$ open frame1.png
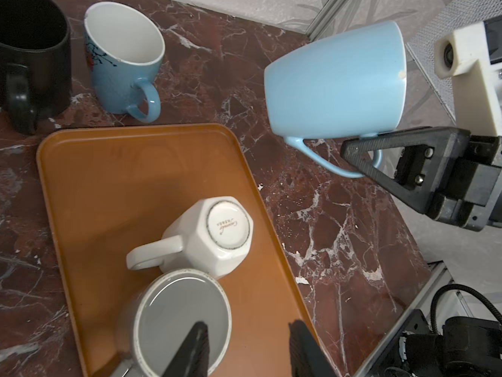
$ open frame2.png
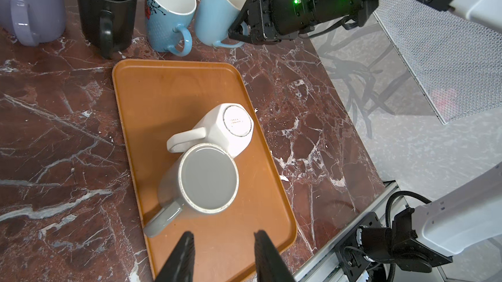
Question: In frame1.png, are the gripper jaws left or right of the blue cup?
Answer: Left

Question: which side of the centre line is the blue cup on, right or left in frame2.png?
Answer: Left

